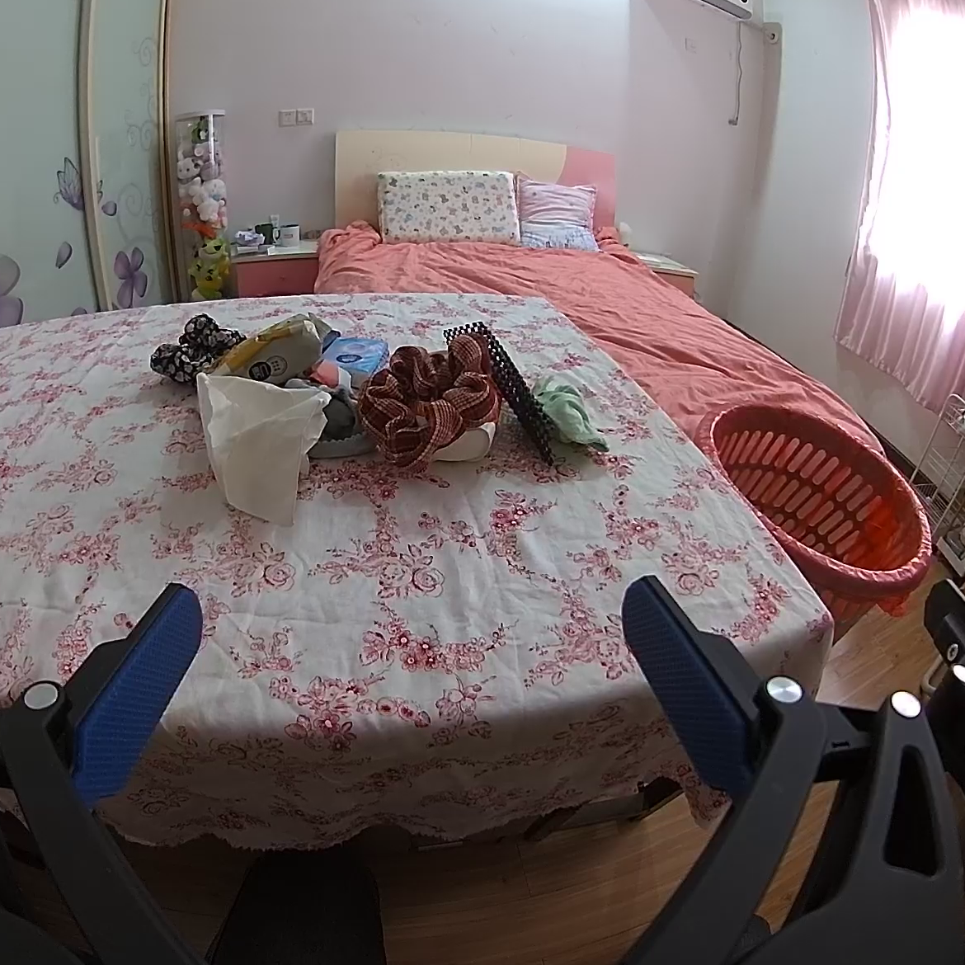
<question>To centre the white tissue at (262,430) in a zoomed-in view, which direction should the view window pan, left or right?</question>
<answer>left</answer>
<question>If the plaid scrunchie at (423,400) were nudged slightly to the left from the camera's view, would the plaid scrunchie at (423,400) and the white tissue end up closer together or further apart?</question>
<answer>closer together</answer>
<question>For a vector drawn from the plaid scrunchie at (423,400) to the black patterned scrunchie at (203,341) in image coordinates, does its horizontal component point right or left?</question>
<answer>left</answer>
